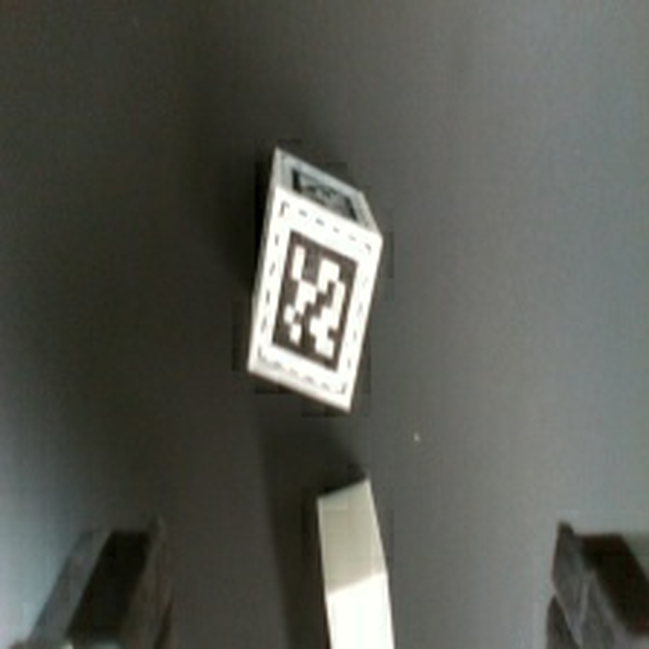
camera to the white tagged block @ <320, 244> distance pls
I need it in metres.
about 0.124 m
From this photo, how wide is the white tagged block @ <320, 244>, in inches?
about 1.2 in
